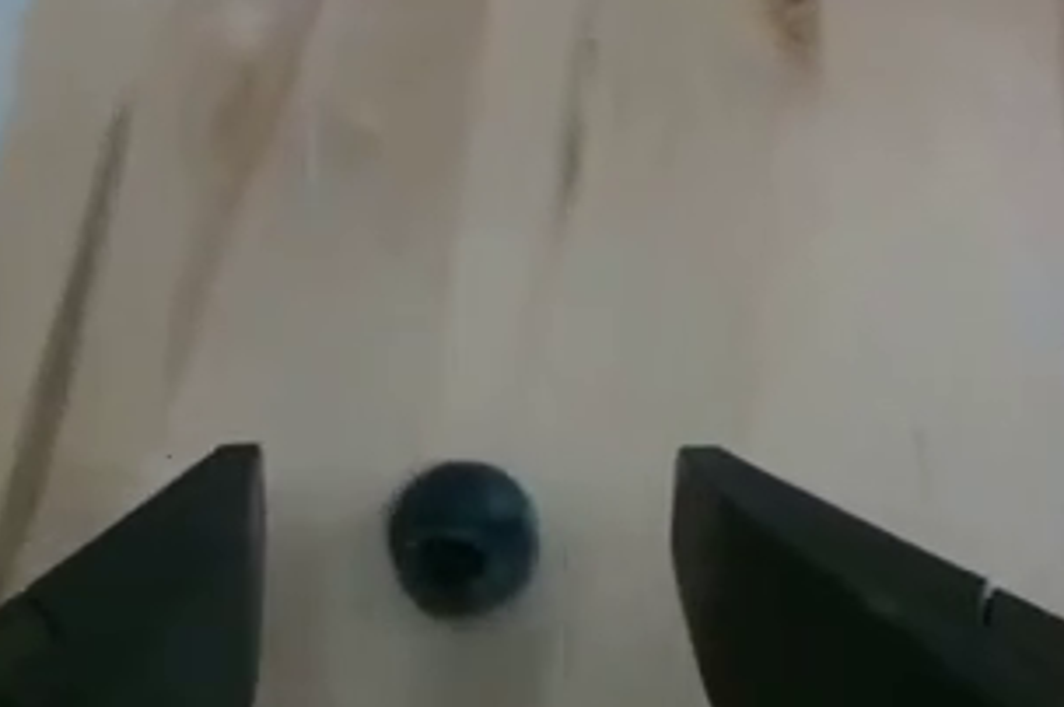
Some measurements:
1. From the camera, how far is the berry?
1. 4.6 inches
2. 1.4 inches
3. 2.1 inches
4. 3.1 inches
1
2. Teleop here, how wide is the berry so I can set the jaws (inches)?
0.6 inches
